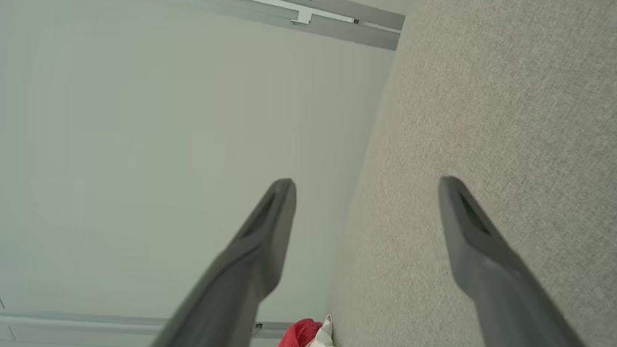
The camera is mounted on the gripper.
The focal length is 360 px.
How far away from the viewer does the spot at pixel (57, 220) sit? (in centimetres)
100.4cm
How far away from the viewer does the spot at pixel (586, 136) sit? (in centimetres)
14.4cm
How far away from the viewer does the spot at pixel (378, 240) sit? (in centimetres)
39.1cm
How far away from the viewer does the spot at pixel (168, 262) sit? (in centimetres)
109.2cm
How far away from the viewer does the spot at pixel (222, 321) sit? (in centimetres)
6.9cm
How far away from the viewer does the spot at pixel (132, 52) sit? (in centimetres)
77.8cm
